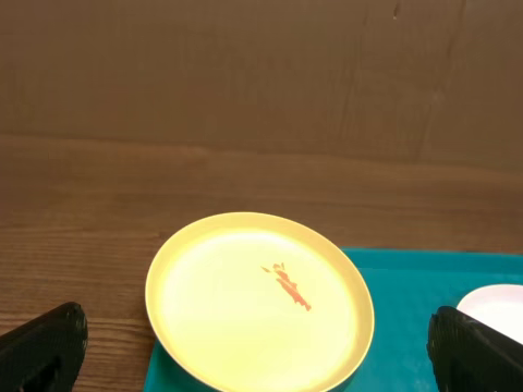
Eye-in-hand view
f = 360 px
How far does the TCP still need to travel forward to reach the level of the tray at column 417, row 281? Roughly 214 millimeters.
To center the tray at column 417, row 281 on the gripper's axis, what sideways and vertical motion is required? Go 162 millimeters to the right and 163 millimeters down.
